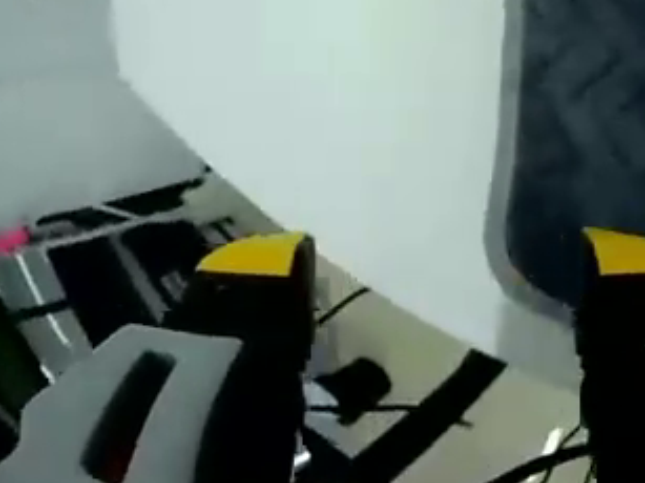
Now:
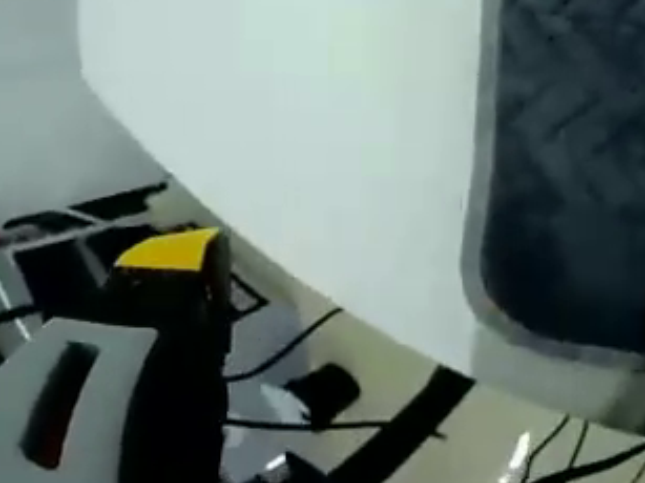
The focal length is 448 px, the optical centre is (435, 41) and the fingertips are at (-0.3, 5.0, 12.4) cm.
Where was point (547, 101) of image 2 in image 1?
[571, 61]
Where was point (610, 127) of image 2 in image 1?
[631, 87]
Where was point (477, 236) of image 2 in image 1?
[502, 204]
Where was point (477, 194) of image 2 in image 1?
[502, 160]
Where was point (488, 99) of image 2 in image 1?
[513, 62]
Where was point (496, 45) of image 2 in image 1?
[521, 8]
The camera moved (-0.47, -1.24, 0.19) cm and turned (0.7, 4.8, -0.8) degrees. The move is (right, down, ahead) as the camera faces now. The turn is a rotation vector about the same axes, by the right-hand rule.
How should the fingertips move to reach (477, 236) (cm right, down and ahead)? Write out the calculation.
In image 1: (502, 204)
Lens distortion: too large to triangulate
Depth ≈ 18.9 cm
Right of the camera ≈ 1.9 cm
Down from the camera ≈ 8.9 cm
Offset = (right, down, depth) − fingertips = (1.9, 8.9, 18.9) − (-0.3, 5.0, 12.4) = (2.2, 3.9, 6.5) cm
Between the fingers? no
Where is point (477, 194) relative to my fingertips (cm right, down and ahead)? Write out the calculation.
In image 1: (502, 160)
Lens distortion: too large to triangulate
Depth ≈ 18.8 cm
Right of the camera ≈ 1.9 cm
Down from the camera ≈ 6.7 cm
Offset = (right, down, depth) − fingertips = (1.9, 6.7, 18.8) − (-0.3, 5.0, 12.4) = (2.2, 1.7, 6.4) cm
Between the fingers? no
